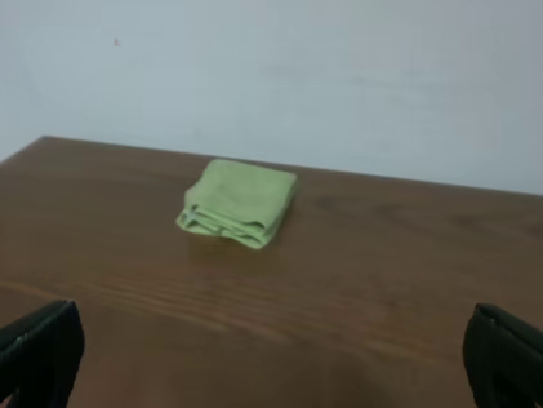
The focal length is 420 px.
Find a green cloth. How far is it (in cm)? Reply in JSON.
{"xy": [236, 202], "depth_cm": 54.2}
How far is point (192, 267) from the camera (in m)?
0.48
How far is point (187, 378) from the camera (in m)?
0.36
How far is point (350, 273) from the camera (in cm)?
48.1
